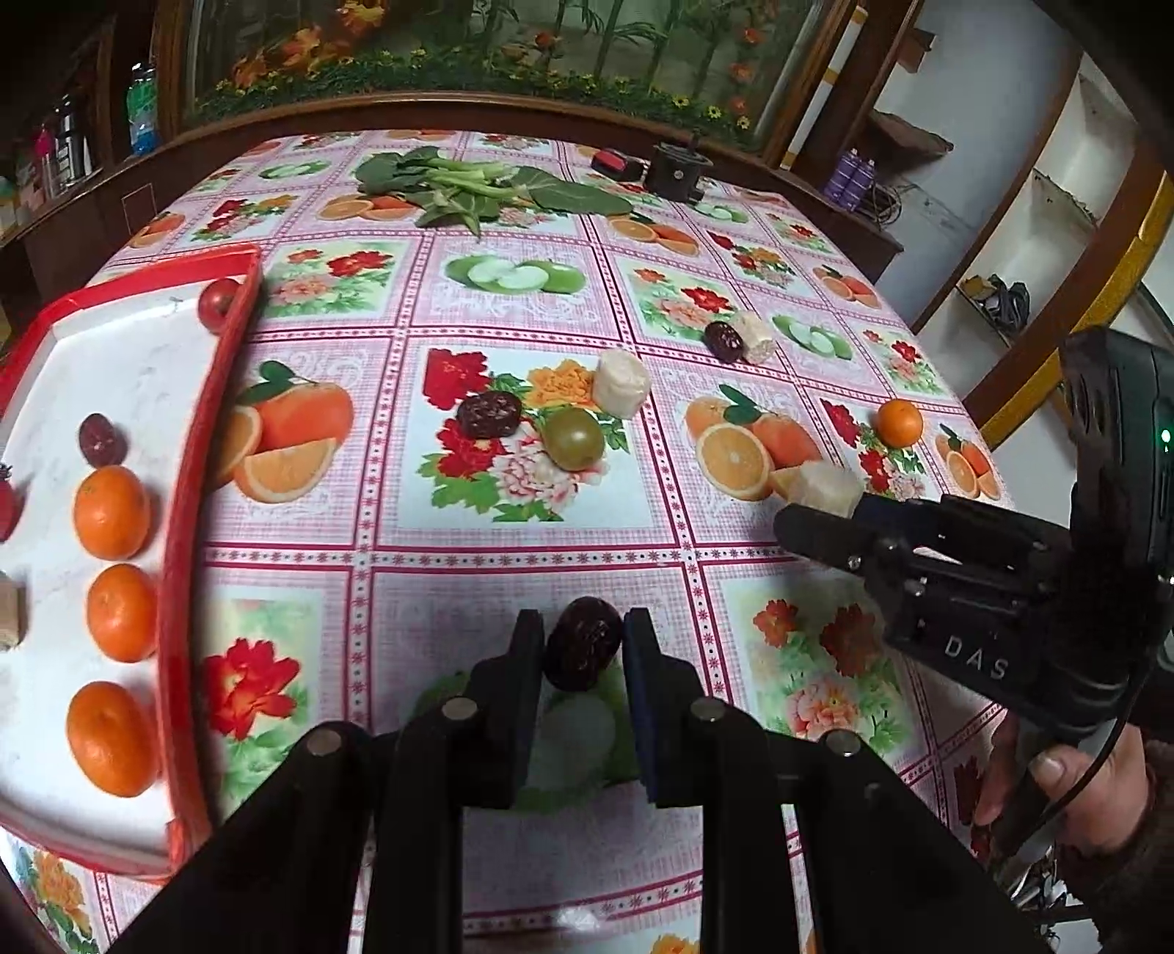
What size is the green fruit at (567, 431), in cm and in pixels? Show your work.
Real span ≈ 2.5 cm
Edges: (554, 411), (590, 465)
Span in pixels = √((590 - 554)² + (465 - 411)²) = 65 px
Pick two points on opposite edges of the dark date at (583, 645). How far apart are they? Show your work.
Real span ≈ 1.8 cm
Edges: (554, 628), (610, 662)
Span in pixels = √((610 - 554)² + (662 - 628)²) = 66 px
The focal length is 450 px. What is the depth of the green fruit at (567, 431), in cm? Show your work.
Distance = focal length × real span / span in pixels = 450 × 2.5 / 65 = 17.3 cm
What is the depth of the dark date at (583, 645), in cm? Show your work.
Distance = focal length × real span / span in pixels = 450 × 1.8 / 66 = 12.3 cm
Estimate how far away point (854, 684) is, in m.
0.160
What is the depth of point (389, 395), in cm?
17.8
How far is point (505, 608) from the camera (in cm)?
14.5
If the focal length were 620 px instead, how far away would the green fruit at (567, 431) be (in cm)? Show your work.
Distance = focal length × real span / span in pixels = 620 × 2.5 / 65 = 23.8 cm
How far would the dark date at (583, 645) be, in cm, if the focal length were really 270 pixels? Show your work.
Distance = focal length × real span / span in pixels = 270 × 1.8 / 66 = 7.4 cm
